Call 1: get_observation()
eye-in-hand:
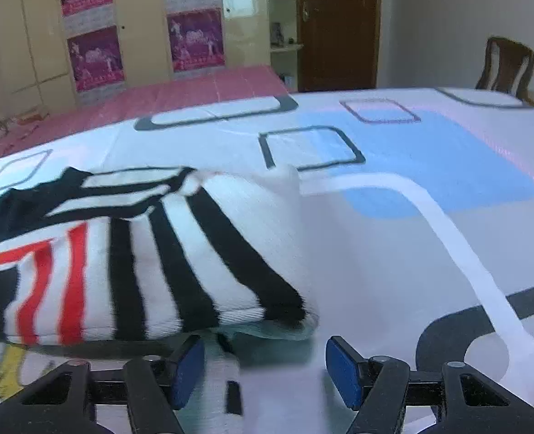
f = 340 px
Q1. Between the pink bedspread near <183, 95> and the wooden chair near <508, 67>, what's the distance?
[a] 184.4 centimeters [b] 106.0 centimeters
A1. a

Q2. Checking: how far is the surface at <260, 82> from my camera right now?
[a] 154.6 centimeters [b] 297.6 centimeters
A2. a

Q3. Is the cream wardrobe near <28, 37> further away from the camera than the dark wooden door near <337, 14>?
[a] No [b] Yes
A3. a

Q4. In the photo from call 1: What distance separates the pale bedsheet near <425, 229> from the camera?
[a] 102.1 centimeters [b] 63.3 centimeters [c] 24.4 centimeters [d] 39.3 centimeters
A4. c

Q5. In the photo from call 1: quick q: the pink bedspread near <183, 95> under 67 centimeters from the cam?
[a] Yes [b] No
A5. b

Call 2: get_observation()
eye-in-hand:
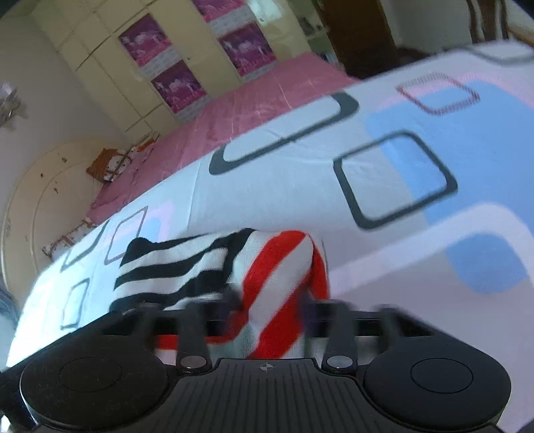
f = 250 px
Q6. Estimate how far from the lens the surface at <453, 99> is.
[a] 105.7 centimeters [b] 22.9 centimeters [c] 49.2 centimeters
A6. b

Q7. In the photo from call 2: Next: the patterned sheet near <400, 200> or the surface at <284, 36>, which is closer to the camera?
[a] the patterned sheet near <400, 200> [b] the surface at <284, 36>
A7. a

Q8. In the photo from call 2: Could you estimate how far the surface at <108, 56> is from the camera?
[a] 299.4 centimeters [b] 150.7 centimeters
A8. b

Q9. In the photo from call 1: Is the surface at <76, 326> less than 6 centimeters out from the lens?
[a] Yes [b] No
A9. b

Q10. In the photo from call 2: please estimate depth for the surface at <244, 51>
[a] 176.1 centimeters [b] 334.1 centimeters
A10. a

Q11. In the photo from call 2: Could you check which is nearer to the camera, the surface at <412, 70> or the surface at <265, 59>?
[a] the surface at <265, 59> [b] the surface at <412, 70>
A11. b

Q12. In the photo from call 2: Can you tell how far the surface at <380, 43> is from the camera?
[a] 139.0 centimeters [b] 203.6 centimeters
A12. b

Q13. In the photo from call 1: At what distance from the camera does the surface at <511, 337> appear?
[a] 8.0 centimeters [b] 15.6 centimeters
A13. b

